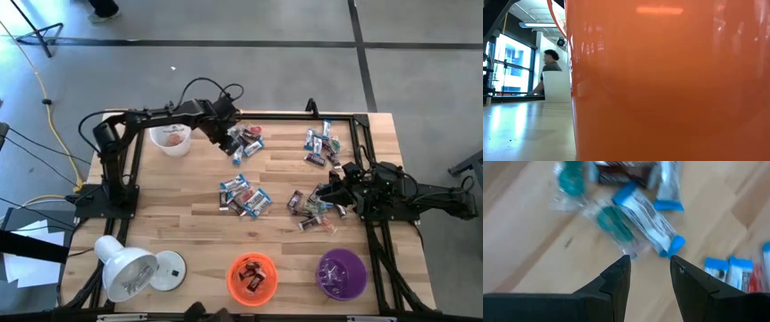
The gap between the jaw tips and the blue-and-white bar at (648, 223) is about 63 millimeters.
